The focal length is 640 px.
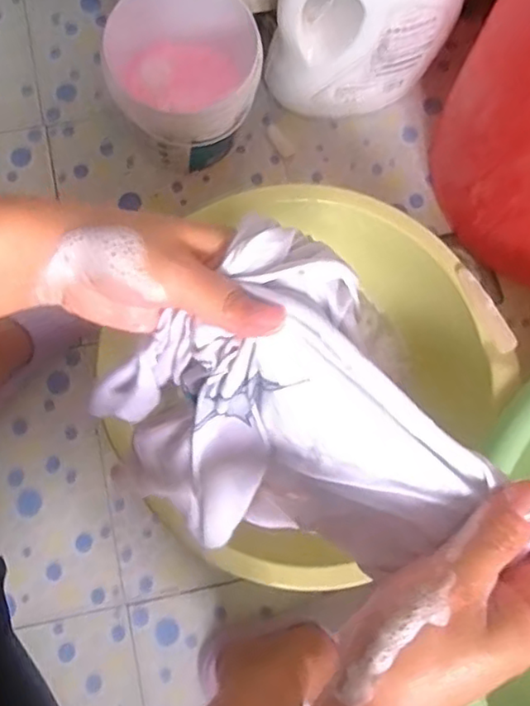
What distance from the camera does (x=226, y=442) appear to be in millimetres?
370

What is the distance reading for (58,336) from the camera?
75.5 cm

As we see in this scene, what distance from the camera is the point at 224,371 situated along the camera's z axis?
30.1cm

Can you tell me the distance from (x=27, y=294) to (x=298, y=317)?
0.426ft

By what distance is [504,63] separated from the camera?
594 millimetres

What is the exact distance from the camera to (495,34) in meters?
0.62

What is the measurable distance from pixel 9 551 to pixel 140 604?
161 mm

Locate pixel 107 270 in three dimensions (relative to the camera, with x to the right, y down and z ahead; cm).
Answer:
(-7.0, -3.7, 27.3)

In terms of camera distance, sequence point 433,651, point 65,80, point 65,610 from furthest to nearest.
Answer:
point 65,80
point 65,610
point 433,651

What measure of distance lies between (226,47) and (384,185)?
269 mm

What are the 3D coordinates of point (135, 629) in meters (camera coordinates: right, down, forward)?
(-0.150, 0.309, 0.744)

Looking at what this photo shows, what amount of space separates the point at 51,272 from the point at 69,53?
686 mm

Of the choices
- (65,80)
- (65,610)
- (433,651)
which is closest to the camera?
(433,651)

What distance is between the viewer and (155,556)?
0.75 metres

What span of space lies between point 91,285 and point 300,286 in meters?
0.10

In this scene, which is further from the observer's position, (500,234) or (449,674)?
(500,234)

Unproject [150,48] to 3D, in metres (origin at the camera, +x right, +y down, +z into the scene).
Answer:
(-0.140, -0.372, 0.740)

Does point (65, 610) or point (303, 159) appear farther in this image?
point (303, 159)

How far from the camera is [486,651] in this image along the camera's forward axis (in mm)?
263

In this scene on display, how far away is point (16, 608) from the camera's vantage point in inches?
28.50

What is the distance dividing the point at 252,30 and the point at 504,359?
1.519 feet

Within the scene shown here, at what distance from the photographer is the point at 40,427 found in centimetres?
76.0
